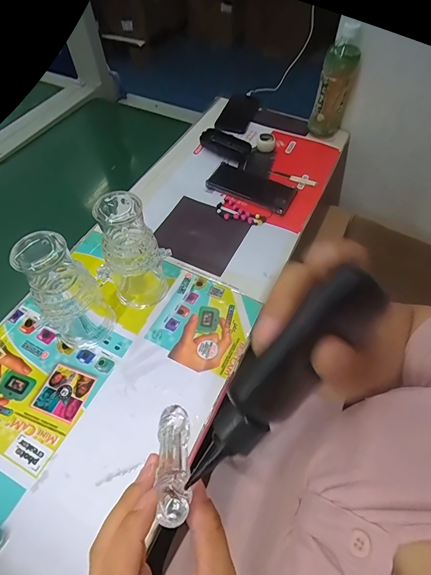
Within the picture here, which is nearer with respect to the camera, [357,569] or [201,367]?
[357,569]

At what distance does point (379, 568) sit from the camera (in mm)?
203

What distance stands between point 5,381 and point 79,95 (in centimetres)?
74.0

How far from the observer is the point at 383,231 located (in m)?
0.75

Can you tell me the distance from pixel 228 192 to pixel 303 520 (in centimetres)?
52.6

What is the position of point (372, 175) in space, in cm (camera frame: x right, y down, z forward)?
(37.2, -26.4, 76.9)

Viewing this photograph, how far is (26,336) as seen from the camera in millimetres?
462

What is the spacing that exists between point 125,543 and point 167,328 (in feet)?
1.07

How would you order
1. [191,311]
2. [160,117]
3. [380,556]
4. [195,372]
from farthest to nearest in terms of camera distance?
[160,117] → [191,311] → [195,372] → [380,556]

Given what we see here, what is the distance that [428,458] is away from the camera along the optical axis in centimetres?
22.5

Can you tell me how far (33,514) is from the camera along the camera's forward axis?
0.35 metres

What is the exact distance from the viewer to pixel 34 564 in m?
0.33

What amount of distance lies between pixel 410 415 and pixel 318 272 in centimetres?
18.2

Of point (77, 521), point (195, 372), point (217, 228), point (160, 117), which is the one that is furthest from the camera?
point (160, 117)

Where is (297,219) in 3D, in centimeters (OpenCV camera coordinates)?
(15.3, -12.6, 60.4)

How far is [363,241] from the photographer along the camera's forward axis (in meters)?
0.78

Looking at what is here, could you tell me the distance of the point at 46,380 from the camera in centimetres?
43.2

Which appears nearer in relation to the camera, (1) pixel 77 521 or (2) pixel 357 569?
(2) pixel 357 569

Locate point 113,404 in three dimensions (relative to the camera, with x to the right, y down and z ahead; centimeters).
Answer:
(-13.1, 15.0, 41.6)

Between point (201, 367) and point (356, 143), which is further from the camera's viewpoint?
point (356, 143)

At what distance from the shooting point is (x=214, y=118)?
2.450ft

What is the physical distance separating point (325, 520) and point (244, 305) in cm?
29.2

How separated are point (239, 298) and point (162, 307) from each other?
11.9 cm
